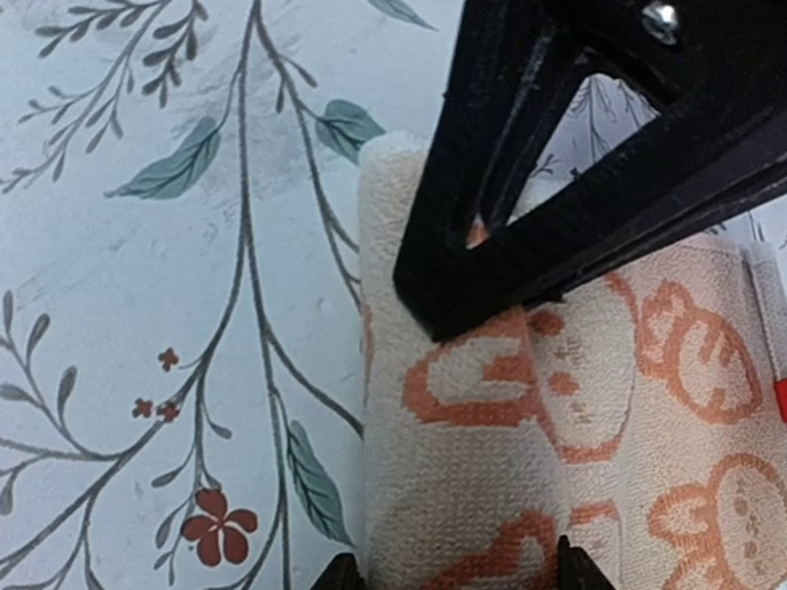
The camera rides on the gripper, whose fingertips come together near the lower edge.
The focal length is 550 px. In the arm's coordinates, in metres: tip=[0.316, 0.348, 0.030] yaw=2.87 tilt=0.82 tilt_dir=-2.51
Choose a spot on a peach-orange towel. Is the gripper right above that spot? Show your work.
Peach-orange towel: pixel (607, 418)
Spot straight below the gripper: (459, 573)
Error right in the image ≈ 0.039 m
Error up in the image ≈ 0.027 m
Image right, in the arm's axes = (cos(yaw), sin(yaw)) = (cos(2.87), sin(2.87)) = (-0.963, 0.268)
Image up, in the arm's axes = (-sin(yaw), cos(yaw)) = (-0.268, -0.963)
Move = error right × image right + error up × image up = 0.039 × (-0.963, 0.268) + 0.027 × (-0.268, -0.963) = (-0.045, -0.016) m
New position = tip + move = (0.316, 0.348) + (-0.045, -0.016) = (0.271, 0.332) m
Length of the move = √((-0.045)² + (-0.016)²) = 0.048 m
Lined up (within 0.02 m)? 0.048 ≥ 0.02, so no
